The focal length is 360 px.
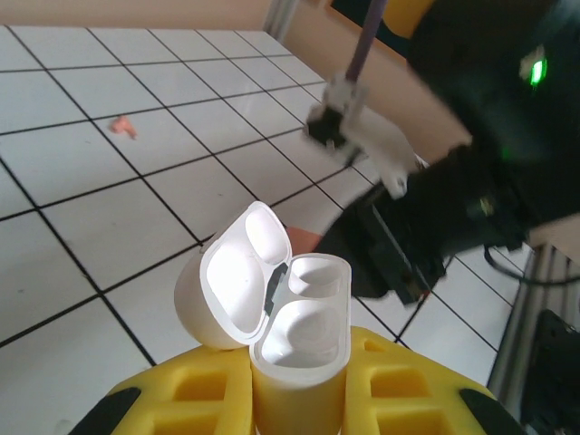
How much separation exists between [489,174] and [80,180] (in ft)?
1.128

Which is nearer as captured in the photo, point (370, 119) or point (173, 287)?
point (370, 119)

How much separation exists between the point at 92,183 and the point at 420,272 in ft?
1.015

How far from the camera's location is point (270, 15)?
804 mm

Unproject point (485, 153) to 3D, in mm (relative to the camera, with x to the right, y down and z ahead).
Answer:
(95, -32, 172)

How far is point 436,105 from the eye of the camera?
69.1 cm

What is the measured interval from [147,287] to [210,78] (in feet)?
1.274

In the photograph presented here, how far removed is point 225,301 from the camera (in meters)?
0.077

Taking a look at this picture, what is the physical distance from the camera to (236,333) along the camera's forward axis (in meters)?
0.072

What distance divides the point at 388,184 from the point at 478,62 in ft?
0.312

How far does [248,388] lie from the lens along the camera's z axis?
0.064 m

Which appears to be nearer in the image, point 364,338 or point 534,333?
point 364,338

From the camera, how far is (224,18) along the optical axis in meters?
0.718

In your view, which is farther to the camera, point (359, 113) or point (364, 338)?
point (359, 113)

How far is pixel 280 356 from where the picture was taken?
7.7cm

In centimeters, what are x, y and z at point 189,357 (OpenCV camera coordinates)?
(-2.0, 2.8, 7.3)

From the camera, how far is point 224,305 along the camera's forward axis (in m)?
0.075
